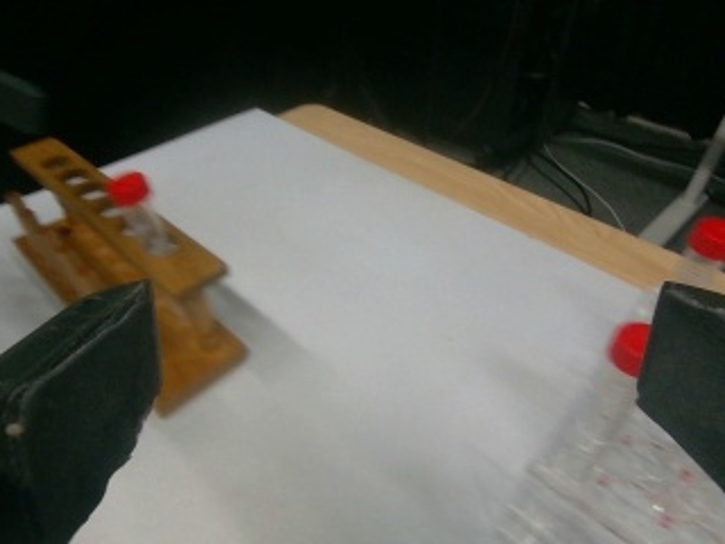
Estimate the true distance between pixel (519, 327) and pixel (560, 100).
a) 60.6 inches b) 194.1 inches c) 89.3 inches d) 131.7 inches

a

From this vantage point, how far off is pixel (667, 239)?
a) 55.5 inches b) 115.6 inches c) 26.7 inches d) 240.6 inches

a

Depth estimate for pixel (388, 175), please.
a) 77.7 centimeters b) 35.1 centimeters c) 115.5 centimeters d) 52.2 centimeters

d

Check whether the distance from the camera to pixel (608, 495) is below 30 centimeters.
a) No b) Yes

b

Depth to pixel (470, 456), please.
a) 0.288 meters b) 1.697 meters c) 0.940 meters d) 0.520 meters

a

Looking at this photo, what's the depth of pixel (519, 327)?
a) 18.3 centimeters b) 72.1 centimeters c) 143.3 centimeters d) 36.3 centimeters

d

